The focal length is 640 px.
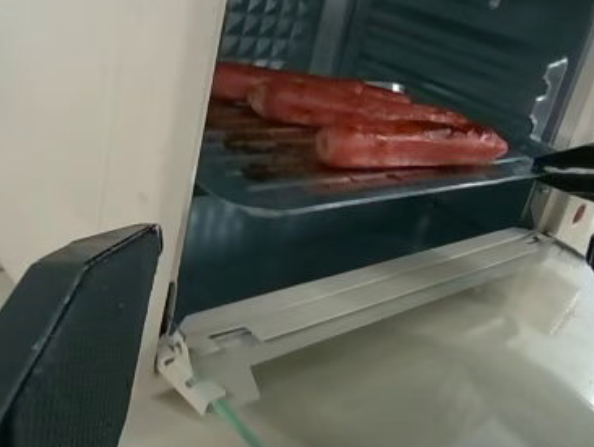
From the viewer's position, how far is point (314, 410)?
25.4 centimetres

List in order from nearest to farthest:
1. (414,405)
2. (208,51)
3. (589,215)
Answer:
(208,51) < (414,405) < (589,215)

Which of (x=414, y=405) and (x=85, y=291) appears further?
(x=414, y=405)

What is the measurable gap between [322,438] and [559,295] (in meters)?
0.215

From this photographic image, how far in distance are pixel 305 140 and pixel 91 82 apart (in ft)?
0.399

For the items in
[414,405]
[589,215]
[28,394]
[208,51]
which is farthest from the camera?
[589,215]

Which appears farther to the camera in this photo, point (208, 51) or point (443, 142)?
point (443, 142)

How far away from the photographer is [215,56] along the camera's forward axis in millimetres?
166

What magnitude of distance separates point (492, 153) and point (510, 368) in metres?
0.105

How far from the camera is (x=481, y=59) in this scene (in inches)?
16.13

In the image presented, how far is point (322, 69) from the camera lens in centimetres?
49.1

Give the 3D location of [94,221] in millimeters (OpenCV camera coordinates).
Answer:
(-65, -1, 209)

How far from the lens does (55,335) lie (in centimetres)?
6.7

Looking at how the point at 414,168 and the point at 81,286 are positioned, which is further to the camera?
the point at 414,168

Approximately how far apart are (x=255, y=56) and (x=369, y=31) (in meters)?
0.089

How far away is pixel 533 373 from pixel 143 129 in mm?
228

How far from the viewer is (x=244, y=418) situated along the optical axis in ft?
0.795

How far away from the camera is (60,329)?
0.068m

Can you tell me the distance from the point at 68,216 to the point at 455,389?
0.180m

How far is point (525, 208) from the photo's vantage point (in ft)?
1.287

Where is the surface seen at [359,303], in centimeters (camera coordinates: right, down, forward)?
(2.6, 3.3, 26.5)

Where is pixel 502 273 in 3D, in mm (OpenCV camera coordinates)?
(110, 27, 338)

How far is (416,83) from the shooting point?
45.6 cm
